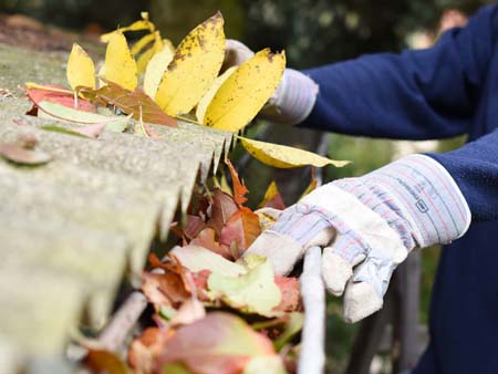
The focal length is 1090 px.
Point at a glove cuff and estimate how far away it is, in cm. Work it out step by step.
Location: (424, 198)
Endpoints: (386, 165), (463, 234)
Size in the image = sqrt((463 - 386)^2 + (234 - 165)^2) = 103 px
True size: about 12.6 cm
Depth = focal length * true size / size in the image = 1090 * 12.6 / 103 = 133.3 cm
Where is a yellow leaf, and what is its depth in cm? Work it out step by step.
Location: (286, 155)
Endpoints: (244, 146), (349, 163)
Size in the image = sqrt((349 - 244)^2 + (163 - 146)^2) = 106 px
True size: about 13.3 cm
Depth = focal length * true size / size in the image = 1090 * 13.3 / 106 = 136.8 cm
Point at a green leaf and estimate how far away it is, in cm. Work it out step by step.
Location: (81, 116)
Endpoints: (37, 105), (127, 125)
Size in the image = sqrt((127 - 37)^2 + (125 - 105)^2) = 92 px
True size: about 10.8 cm
Depth = focal length * true size / size in the image = 1090 * 10.8 / 92 = 128.0 cm
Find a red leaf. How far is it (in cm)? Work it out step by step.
Location: (130, 103)
Endpoints: (84, 87), (176, 123)
Size in the image = sqrt((176 - 84)^2 + (123 - 87)^2) = 99 px
True size: about 12.1 cm
Depth = focal length * true size / size in the image = 1090 * 12.1 / 99 = 133.2 cm
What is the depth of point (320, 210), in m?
1.254
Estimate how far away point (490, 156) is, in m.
1.443
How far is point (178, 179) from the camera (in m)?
1.099
